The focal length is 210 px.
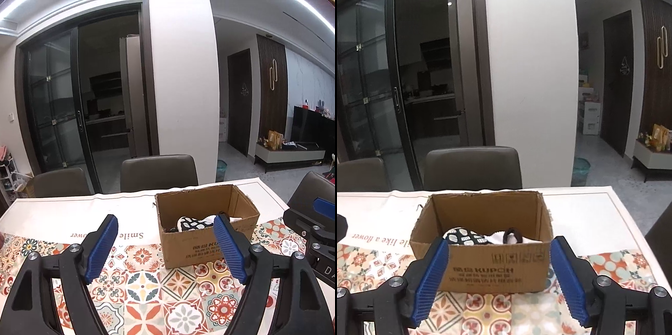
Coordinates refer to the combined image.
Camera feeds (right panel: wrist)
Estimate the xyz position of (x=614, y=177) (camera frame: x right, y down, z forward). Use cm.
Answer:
(126.5, 9.6, 216.1)

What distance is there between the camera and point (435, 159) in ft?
2.514

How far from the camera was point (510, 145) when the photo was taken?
1.514m

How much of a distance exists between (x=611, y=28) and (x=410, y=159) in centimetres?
331.9

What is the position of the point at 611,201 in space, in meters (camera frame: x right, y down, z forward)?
(0.352, 0.106, 0.608)

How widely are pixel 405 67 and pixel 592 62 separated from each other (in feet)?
11.168

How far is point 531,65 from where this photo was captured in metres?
1.250

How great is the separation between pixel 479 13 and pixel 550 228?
138.1 cm

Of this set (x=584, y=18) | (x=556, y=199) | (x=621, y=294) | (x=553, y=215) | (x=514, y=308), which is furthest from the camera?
(x=584, y=18)

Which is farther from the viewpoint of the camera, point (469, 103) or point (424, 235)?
point (469, 103)

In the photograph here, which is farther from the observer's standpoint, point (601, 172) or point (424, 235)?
point (601, 172)

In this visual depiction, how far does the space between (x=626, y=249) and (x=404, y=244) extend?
580mm

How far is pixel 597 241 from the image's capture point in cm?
46.6

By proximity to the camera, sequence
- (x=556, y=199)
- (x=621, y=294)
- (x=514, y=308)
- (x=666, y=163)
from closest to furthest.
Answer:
(x=621, y=294), (x=514, y=308), (x=556, y=199), (x=666, y=163)

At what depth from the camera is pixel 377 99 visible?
1453 millimetres

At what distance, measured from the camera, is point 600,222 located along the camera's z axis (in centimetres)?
52.9

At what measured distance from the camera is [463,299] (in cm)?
34.6

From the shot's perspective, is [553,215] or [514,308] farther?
[553,215]

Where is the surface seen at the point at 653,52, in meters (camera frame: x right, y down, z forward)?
(1.721, -1.385, 1.673)

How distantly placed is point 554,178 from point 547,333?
4.593ft

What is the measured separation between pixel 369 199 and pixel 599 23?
154.02 inches

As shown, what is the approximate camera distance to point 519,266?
0.308 metres

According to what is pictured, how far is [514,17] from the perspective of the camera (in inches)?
43.30
